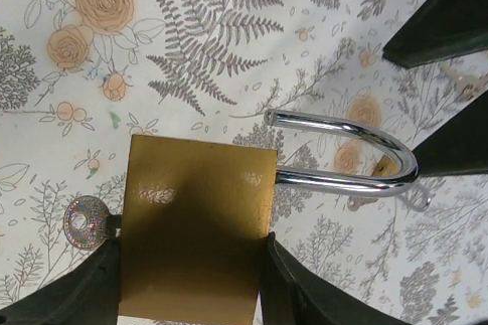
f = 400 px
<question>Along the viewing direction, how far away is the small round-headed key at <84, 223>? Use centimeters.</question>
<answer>It's roughly 14.8cm from the lens.</answer>
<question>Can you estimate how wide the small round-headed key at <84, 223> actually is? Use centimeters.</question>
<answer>Around 1.6cm, I'd say.</answer>
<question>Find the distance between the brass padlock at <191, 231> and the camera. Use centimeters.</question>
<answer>Maybe 13.4cm.</answer>
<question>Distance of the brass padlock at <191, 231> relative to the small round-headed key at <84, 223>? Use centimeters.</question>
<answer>Estimated: 4.3cm.</answer>
